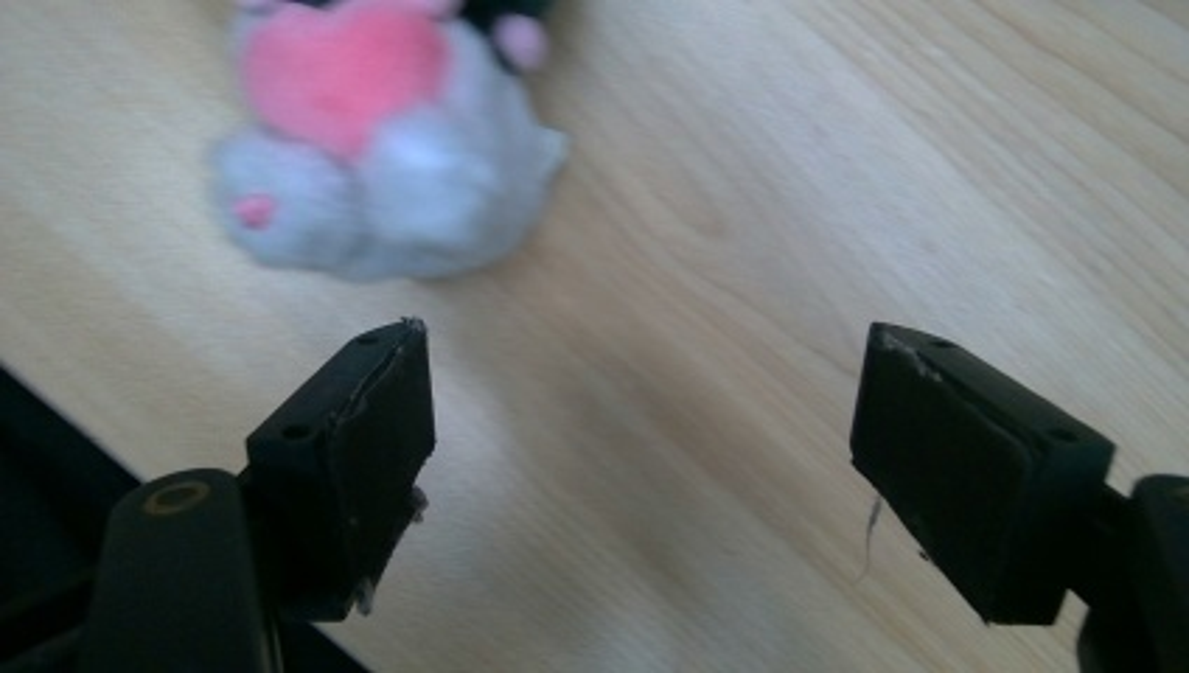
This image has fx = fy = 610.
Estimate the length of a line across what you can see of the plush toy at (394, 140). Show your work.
Physical size ≈ 6.5 cm
Endpoints: (225, 140), (562, 140)
Apparent size = 562 − 225 = 337 px
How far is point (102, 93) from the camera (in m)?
0.136
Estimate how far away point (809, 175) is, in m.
0.140
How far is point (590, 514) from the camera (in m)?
0.146
